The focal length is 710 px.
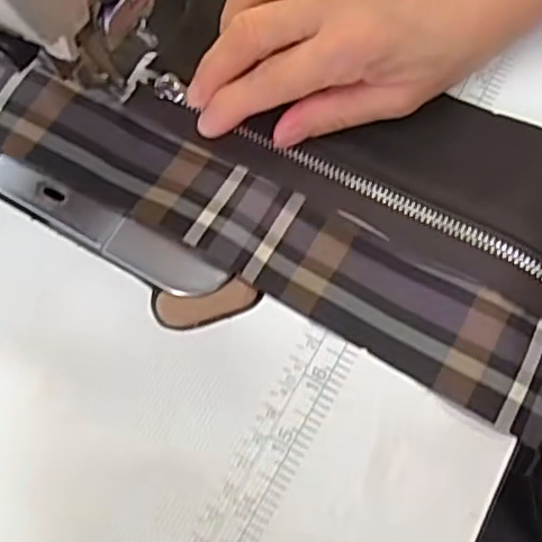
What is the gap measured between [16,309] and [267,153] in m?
0.12

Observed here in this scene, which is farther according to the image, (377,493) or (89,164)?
(89,164)

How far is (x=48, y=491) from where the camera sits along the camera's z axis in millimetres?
272

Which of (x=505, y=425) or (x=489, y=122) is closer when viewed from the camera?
(x=505, y=425)

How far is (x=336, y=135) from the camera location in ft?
0.96

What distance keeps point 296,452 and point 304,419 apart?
1.2 centimetres

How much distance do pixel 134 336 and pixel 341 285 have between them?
0.273 ft

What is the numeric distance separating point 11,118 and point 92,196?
5.3 cm

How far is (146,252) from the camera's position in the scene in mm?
295

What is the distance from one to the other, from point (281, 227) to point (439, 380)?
86mm

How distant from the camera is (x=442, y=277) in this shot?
0.903ft

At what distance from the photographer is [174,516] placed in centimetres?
26.8

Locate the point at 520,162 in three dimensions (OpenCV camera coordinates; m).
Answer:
(0.102, -0.045, 0.283)

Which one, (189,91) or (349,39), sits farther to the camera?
(189,91)

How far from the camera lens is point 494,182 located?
11.09 inches

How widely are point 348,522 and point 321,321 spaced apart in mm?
72

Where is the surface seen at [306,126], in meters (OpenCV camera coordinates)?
(0.015, -0.060, 0.288)

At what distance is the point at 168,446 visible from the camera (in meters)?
0.27

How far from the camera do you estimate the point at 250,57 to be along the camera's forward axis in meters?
0.28

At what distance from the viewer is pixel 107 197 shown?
301 millimetres

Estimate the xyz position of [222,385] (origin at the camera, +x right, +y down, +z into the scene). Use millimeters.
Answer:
(-18, 43, 280)
